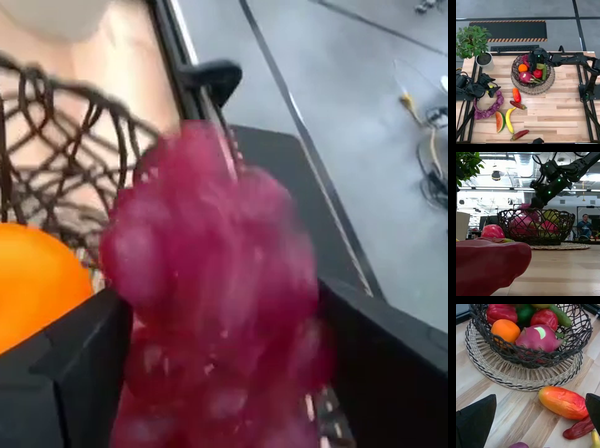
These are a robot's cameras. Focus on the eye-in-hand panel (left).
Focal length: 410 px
Depth of the purple-red grapes at pixel (208, 274) from the viewer? I need it in meters.
0.087
how far sideways is the purple-red grapes at pixel (208, 274) from the tool tip
I need it in meters. Use signs: + is left.
+0.005
